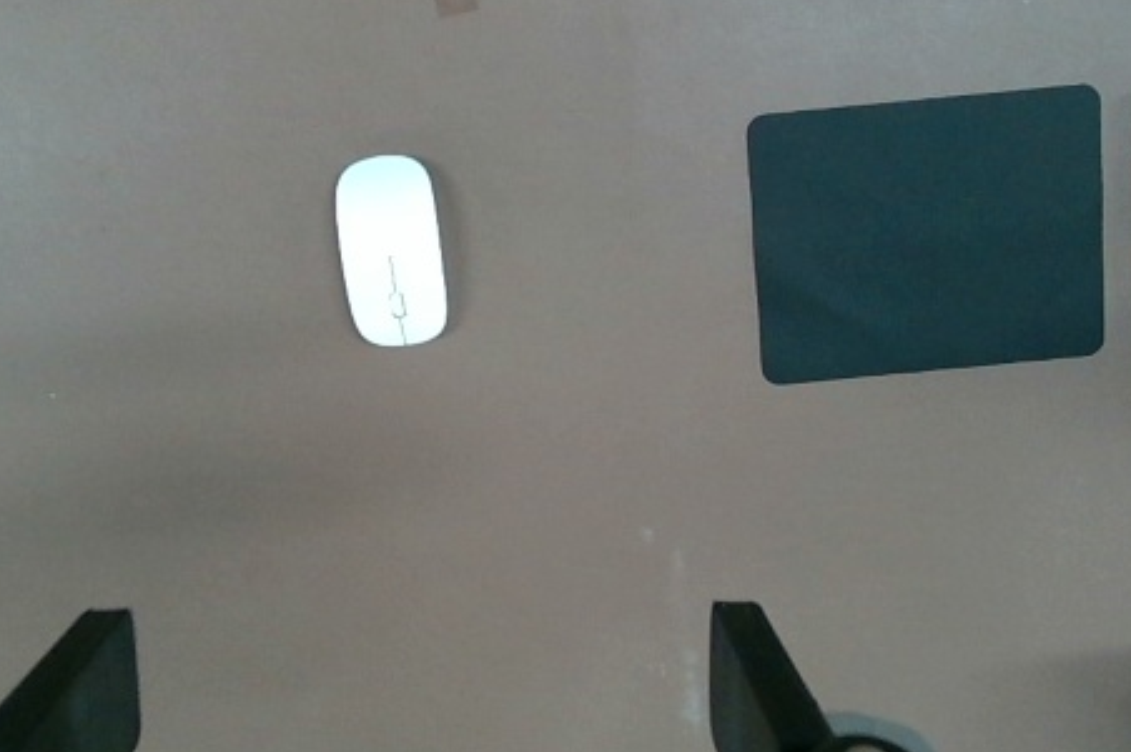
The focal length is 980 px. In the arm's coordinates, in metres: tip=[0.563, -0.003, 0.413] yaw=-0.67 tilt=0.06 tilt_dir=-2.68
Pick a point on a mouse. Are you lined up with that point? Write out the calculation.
Mouse: at (389, 234)
Spot straight below the gripper: (489, 263)
Error right in the picture ~ -0.057 m
Error up in the picture ~ 0.020 m
Picture right, in the arm's axes = (cos(yaw), sin(yaw)) = (cos(-0.67), sin(-0.67)) = (0.784, -0.621)
Picture up, in the arm's axes = (-sin(yaw), cos(yaw)) = (0.621, 0.784)
Move = error right * picture right + error up * picture up = -0.057 * (0.784, -0.621) + 0.020 * (0.621, 0.784) = (-0.032, 0.051) m
Target = tip + move = (0.563, -0.003) + (-0.032, 0.051) = (0.531, 0.048) m
Length of the move = sqrt((-0.032)**2 + 0.051**2) = 0.060 m
Lined up (within 0.02 m)? 0.060 >= 0.02, so no
